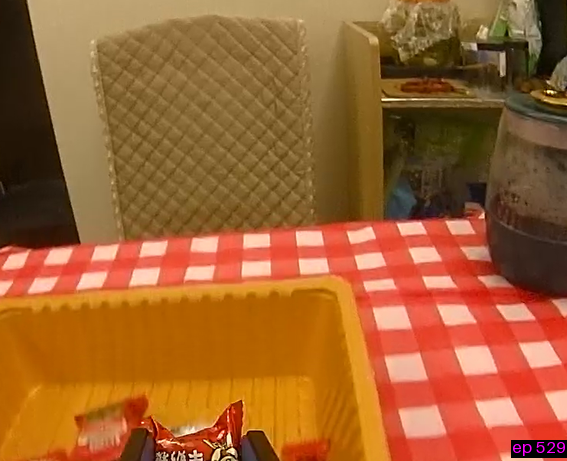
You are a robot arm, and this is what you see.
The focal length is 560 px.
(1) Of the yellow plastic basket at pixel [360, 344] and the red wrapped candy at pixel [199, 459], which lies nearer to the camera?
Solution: That's the red wrapped candy.
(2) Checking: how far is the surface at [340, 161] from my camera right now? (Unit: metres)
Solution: It's about 1.405m away.
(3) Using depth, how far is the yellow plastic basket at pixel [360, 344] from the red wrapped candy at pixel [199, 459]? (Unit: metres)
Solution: The distance is about 0.219m.
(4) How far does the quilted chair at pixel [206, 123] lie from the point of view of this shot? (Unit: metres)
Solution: Depth: 1.150m.
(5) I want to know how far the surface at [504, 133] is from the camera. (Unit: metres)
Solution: About 0.474m.
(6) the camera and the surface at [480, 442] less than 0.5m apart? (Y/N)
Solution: Y
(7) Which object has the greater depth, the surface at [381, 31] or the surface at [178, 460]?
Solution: The farther one is the surface at [381, 31].
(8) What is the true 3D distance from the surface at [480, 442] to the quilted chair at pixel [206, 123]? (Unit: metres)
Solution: Roughly 0.932m in a straight line.
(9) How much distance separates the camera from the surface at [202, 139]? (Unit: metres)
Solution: 1.161m or so.
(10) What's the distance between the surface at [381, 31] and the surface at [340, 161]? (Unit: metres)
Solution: That's roughly 0.350m.
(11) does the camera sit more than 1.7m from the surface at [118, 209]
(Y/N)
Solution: N
